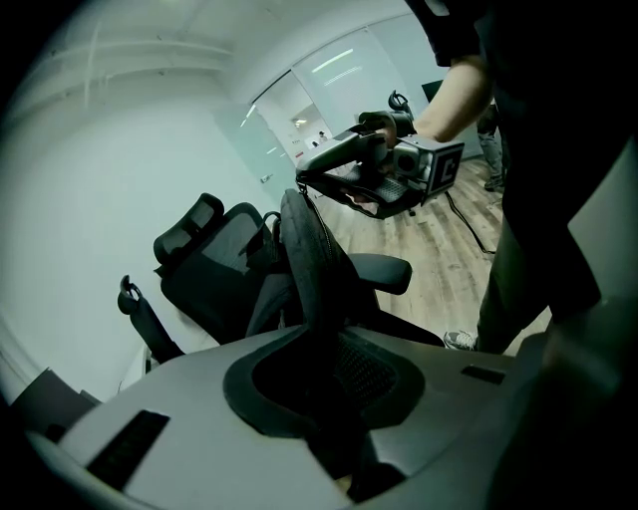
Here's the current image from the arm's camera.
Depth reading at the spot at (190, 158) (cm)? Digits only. 126.4
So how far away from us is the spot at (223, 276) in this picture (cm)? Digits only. 54.7
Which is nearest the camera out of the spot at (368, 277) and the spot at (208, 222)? spot at (368, 277)
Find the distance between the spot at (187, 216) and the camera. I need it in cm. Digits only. 53.4
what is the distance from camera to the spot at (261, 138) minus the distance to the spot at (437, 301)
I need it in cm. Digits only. 138.7
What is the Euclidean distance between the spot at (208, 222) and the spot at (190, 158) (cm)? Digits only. 155.8
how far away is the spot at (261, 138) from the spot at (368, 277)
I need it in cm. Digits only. 291.0
